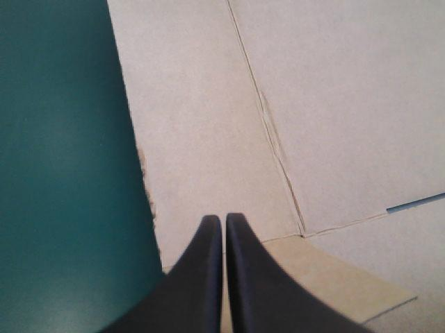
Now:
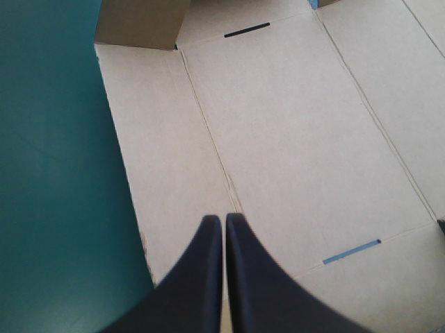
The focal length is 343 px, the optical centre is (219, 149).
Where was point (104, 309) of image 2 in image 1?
[84, 241]
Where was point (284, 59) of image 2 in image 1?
out of view
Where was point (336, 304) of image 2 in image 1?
[405, 268]
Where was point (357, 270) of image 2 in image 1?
[437, 226]
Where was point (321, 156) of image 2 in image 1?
[390, 79]
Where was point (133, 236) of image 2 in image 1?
[133, 155]
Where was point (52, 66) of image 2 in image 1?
out of view
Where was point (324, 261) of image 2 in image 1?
[388, 210]
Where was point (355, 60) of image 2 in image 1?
out of view
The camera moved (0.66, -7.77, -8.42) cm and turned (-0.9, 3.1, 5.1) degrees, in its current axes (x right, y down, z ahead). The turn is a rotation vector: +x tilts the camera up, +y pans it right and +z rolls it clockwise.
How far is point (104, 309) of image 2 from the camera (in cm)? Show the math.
Match in image 1: (84, 241)
Lens distortion: small
With the camera's turn undone = (84, 241) rotated by (0.9, -3.1, -5.1) degrees = (71, 250)
Parallax in y = 250 − 309 = -59 px
Pixels from centre = 250 − 149 = 101 px
Depth = (focal length × move down − pixels from centre × move ahead) / parallax = (343 × (-7.77) − 101 × (-8.42)) / (-59) = (-2665.11 − (-850.42)) / (-59) = -1814.69 / (-59) = 30.8 cm
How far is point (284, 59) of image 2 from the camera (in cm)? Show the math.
Match in image 1: out of view, so can't triangulate
Depth ≈ 41.0 cm
